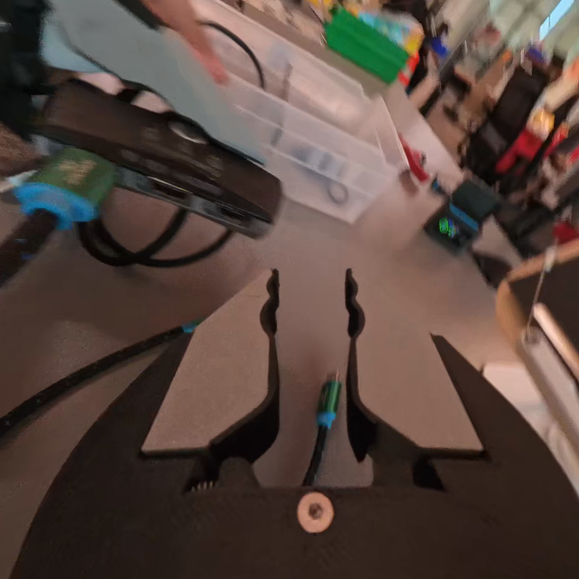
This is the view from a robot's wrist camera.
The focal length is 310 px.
pixel x=171, y=339 vs pixel x=332, y=161 closest	pixel x=171, y=339
distance from camera to pixel x=568, y=8	467.6 cm
pixel x=355, y=94 z-depth	47.1 cm
